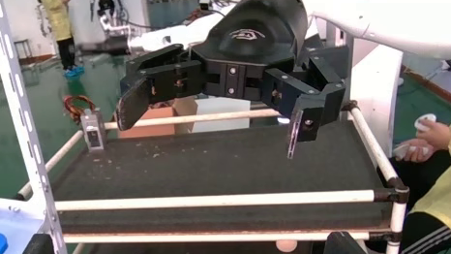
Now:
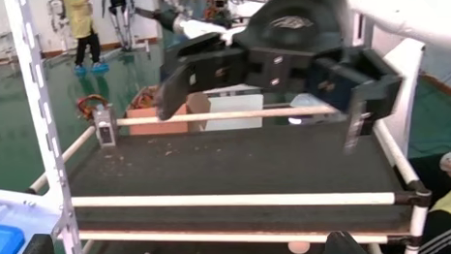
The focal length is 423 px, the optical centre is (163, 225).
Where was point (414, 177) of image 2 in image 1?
[393, 175]
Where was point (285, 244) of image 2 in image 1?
[273, 243]
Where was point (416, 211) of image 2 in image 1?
[396, 208]
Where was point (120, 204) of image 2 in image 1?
[107, 207]
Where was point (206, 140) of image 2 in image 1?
[193, 141]
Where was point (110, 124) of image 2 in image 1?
[98, 128]
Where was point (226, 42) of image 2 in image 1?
[188, 53]
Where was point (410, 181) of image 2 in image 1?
[390, 178]
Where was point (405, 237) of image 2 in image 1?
[386, 233]
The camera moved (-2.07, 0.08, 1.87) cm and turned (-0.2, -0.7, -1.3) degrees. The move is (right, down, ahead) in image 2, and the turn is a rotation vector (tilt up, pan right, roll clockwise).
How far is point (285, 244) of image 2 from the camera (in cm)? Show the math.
In image 1: (273, 243)
Lens distortion: small
Without the rotation = (273, 243) rotated by (0.2, 0.7, 1.3) degrees = (278, 244)
Shift in x = 278 - 285 = -7 px, too small to triangulate
Depth by eye ≈ 168.3 cm
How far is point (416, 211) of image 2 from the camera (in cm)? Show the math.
In image 1: (396, 208)
Lens distortion: small
Without the rotation = (396, 208) rotated by (0.2, 0.7, 1.3) degrees = (403, 212)
Shift in x = 403 - 416 = -13 px
Pixels from centre = 403 - 163 = 240 px
Depth = (focal length × move right - pixels from centre × move ahead) / shift = (423 × (-2.07) - 240 × 1.87) / (-13) = (-875.61 - 448.8) / (-13) = -1324.41 / (-13) = 101.9 cm
